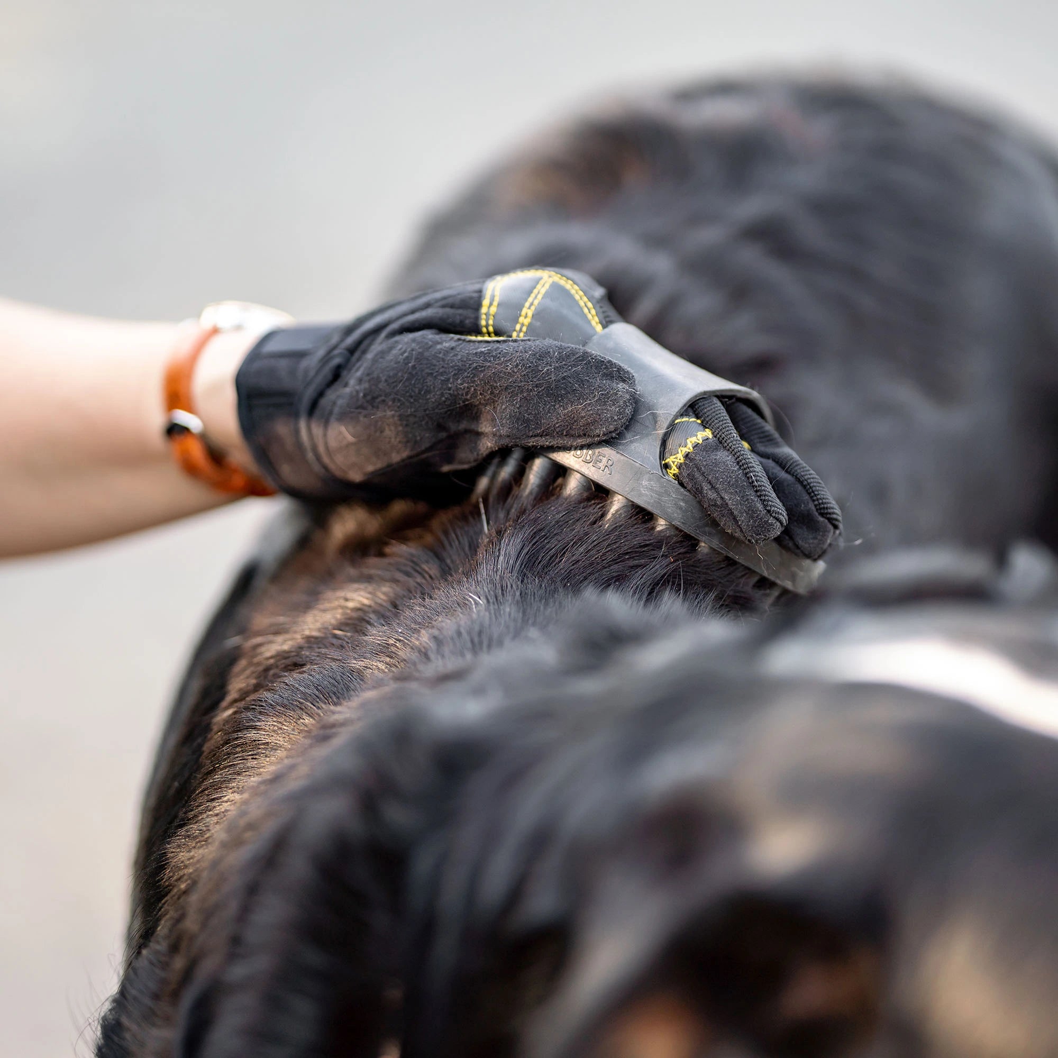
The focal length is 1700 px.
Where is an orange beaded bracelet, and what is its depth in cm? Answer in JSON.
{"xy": [184, 403], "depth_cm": 65.4}
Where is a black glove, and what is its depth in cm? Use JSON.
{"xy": [429, 389], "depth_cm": 55.6}
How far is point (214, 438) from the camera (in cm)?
65.6
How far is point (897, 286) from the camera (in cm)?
72.7
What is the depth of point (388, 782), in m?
0.426
